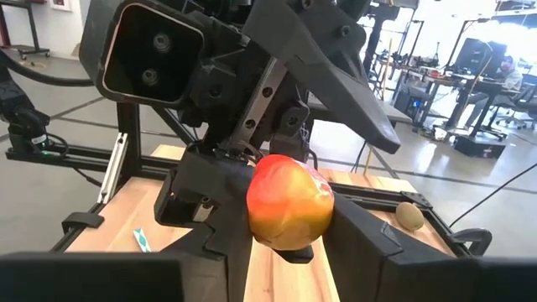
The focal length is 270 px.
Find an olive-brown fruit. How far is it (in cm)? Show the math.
Position in the image: (409, 215)
Endpoints: (401, 225), (417, 209)
Span in pixels = sqrt((417 - 401)^2 + (225 - 209)^2) = 23 px
Physical span: about 5.2 cm
Distance from the camera = focal length * physical span / span in pixels = 270 * 5.2 / 23 = 61.0 cm
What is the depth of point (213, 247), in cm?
6.1
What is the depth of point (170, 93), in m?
0.141
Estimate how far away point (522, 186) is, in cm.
305.6
